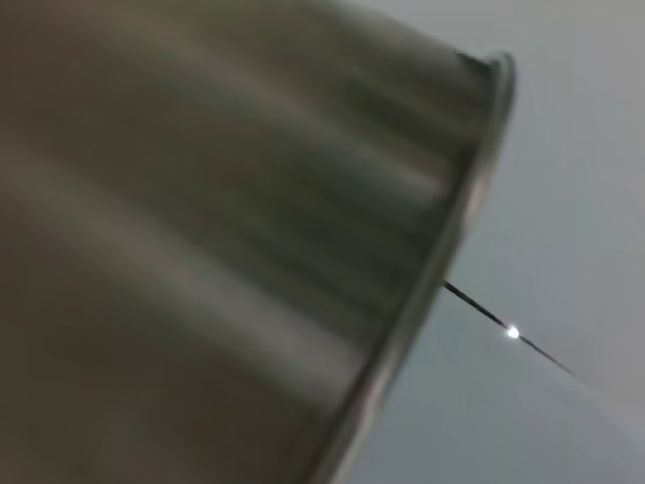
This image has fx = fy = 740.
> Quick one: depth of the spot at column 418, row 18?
30.9 inches.
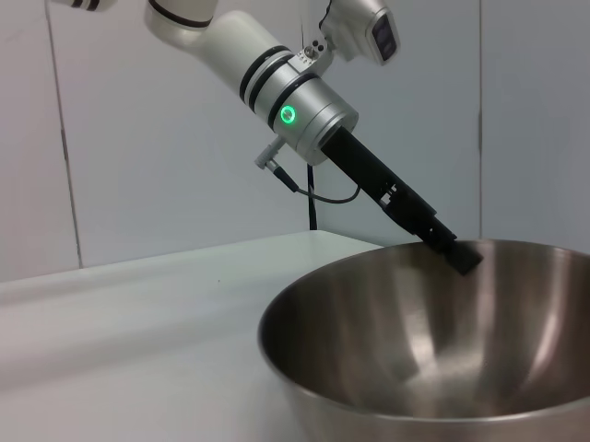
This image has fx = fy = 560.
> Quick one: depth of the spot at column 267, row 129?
39.5 inches.
